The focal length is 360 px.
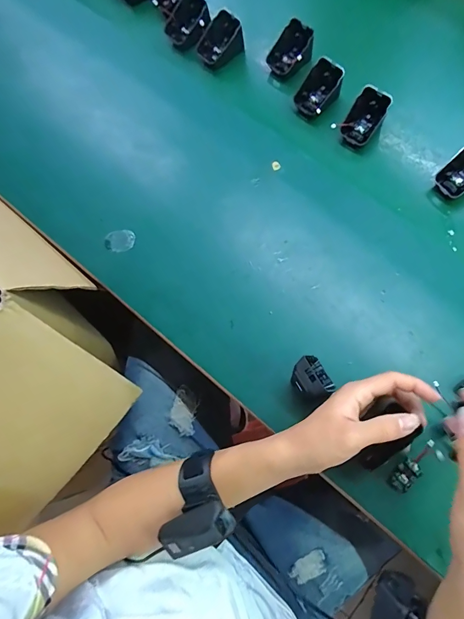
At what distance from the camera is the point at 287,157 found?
0.483m

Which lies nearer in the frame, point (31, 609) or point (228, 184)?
point (31, 609)

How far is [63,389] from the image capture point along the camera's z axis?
0.450m

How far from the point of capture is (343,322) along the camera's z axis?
39.8 cm

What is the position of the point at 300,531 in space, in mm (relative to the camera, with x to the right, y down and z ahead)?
(90, 277, 418)

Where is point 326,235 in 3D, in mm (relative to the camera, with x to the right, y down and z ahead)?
(124, -91, 438)

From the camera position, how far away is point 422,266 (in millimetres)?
397

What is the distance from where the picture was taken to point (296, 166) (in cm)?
47.6

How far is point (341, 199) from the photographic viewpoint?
450 millimetres

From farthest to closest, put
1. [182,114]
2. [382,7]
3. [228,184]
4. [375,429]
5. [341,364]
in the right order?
1. [382,7]
2. [182,114]
3. [228,184]
4. [341,364]
5. [375,429]

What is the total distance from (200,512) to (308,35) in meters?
0.595

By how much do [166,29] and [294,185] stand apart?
1.062ft

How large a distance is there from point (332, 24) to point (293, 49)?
326 millimetres

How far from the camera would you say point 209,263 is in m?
0.469

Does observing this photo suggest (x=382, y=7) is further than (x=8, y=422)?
Yes

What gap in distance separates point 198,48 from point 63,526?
61.8cm

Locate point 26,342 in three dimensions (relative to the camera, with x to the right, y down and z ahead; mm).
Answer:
(-204, 38, 423)

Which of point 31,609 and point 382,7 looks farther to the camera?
point 382,7

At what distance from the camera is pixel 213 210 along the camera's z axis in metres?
0.490

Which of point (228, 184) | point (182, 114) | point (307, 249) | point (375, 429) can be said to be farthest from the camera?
point (182, 114)

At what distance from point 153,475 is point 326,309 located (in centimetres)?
25.8

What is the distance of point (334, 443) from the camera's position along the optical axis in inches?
11.22

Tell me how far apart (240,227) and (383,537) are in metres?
0.431
